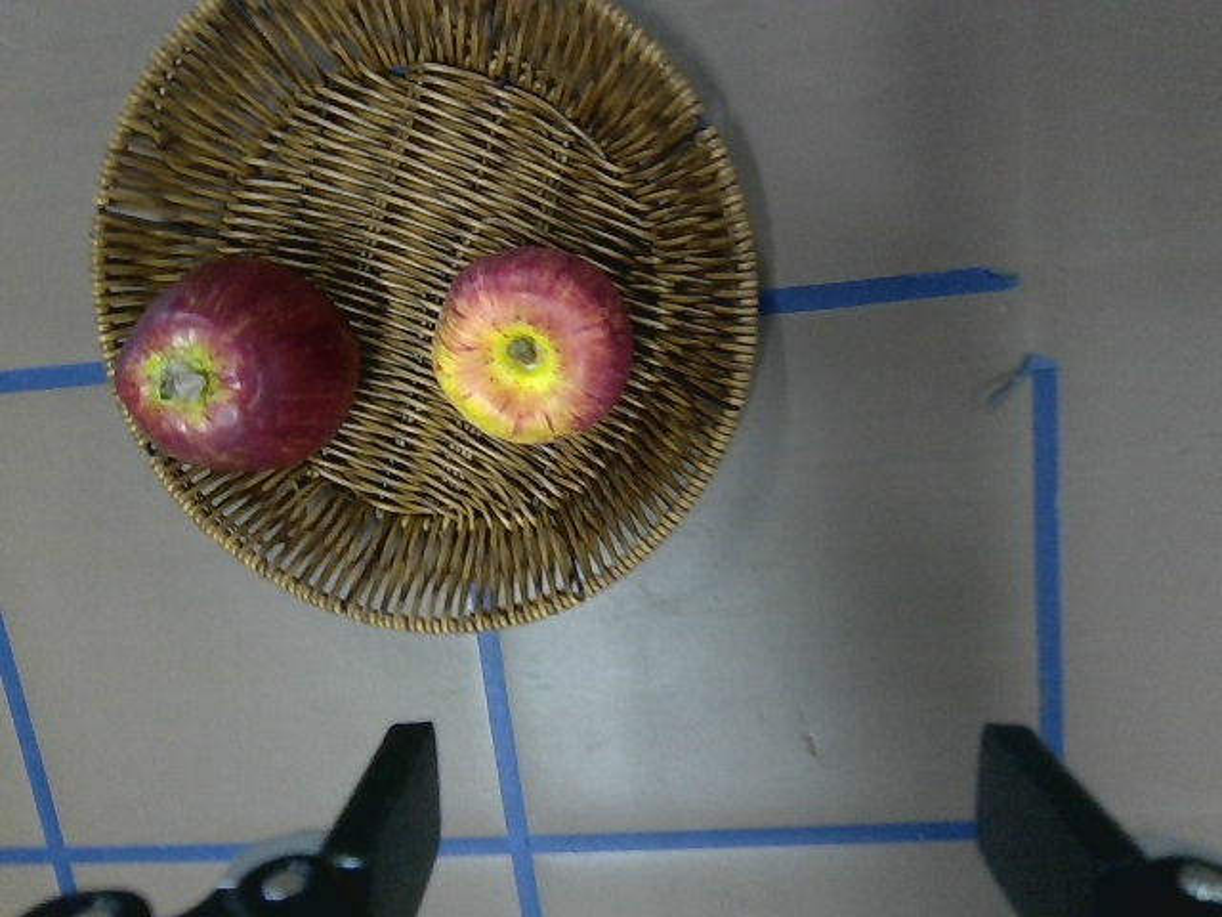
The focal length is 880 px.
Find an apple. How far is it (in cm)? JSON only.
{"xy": [239, 363], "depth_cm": 28.9}
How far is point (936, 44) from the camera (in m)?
0.321
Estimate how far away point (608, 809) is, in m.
0.405
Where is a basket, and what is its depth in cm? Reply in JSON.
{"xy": [371, 144], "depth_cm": 34.0}
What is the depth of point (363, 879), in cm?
11.0
